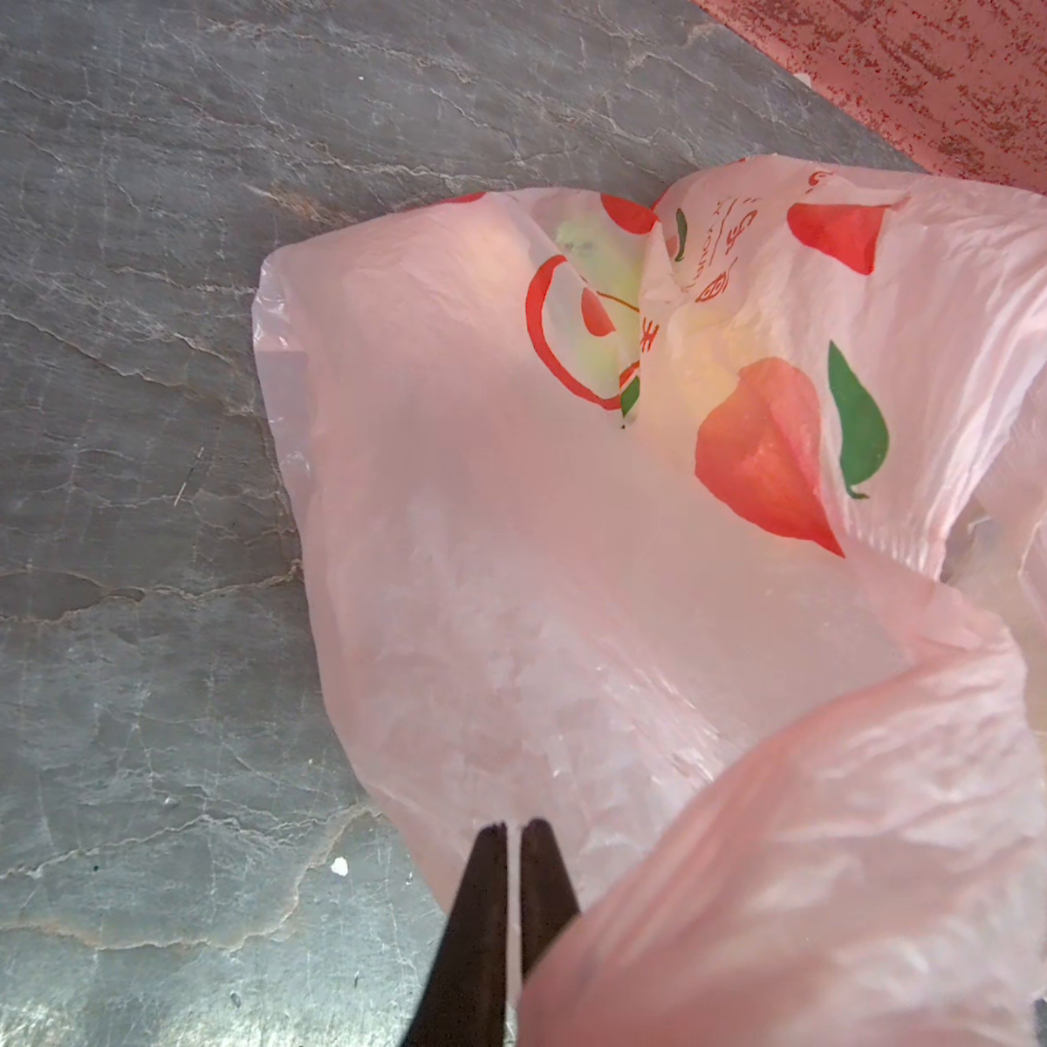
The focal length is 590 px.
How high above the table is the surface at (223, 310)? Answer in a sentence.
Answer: The surface at (223, 310) is 0.000 m above the table.
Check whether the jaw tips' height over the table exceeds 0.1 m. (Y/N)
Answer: Y
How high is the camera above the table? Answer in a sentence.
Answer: The lens's height over the table is 0.257 m.
